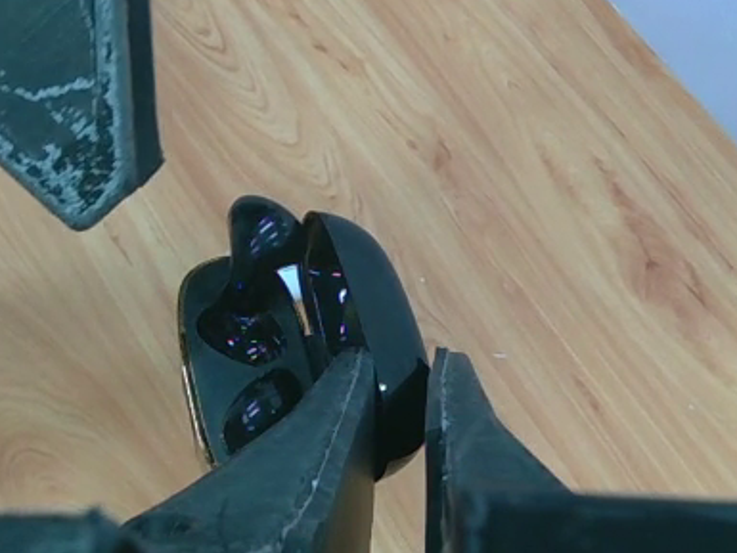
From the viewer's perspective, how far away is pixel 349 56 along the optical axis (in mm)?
573

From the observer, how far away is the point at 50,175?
0.128 metres

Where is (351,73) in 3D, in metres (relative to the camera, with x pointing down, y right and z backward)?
(-0.139, -0.011, -0.565)

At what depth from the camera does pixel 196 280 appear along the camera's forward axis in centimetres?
16.1

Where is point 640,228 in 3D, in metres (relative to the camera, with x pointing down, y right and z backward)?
(-0.033, 0.189, -0.557)

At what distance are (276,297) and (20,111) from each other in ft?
0.186

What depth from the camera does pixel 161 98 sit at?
515 mm

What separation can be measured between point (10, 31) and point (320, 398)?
0.070 m

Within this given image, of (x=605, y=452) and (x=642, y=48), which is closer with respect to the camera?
(x=605, y=452)

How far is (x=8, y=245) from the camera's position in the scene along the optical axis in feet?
1.451

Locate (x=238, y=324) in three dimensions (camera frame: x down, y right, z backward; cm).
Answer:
(0.9, -2.4, -15.8)

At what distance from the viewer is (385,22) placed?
598 mm

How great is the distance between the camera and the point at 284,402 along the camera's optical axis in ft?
0.493

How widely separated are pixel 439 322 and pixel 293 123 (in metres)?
0.161

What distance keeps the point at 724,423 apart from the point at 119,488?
0.350 m

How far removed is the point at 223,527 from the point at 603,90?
1.975 ft

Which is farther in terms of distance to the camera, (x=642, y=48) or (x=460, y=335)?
(x=642, y=48)

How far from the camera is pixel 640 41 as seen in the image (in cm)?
66.3

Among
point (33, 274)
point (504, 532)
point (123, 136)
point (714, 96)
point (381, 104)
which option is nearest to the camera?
point (504, 532)

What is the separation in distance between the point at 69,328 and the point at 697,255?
1.324ft

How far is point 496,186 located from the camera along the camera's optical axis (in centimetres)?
54.5

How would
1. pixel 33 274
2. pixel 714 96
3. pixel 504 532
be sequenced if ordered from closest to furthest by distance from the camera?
pixel 504 532, pixel 33 274, pixel 714 96

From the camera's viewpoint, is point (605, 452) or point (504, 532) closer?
point (504, 532)
